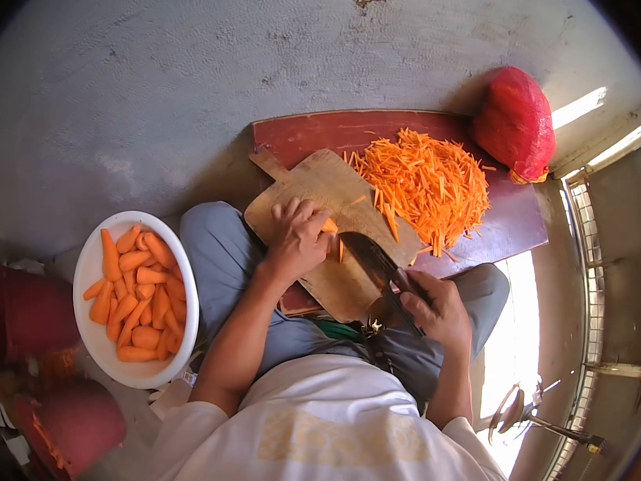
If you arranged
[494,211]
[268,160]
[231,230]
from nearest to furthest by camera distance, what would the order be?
[231,230] < [268,160] < [494,211]

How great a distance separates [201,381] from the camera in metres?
0.309

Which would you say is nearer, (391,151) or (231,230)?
(231,230)

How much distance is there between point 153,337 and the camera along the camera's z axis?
17.26 inches

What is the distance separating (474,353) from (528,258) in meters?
1.047

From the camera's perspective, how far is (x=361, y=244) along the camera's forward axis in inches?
15.43

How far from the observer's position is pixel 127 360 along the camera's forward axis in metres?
0.367

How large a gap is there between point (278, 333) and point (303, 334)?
0.054 m

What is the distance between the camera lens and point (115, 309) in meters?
0.413

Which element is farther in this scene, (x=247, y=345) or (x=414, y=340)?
(x=414, y=340)

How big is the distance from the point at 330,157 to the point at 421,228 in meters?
0.241

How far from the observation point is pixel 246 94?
0.438 m

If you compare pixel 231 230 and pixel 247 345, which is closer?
pixel 247 345

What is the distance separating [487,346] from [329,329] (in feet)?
2.948

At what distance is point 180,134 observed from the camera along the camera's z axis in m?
0.487

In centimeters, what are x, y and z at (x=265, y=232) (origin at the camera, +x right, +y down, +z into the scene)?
(-10.3, -1.6, 44.9)

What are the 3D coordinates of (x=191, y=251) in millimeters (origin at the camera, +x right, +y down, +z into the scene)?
(-223, 18, 385)

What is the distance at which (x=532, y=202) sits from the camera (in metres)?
0.569

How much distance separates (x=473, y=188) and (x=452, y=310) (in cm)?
32.5

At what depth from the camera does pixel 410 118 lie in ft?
1.860

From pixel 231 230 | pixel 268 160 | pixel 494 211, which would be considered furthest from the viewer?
pixel 494 211

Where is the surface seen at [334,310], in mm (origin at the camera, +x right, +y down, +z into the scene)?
(26, 124, 428)

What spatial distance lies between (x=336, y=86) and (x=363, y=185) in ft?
0.792
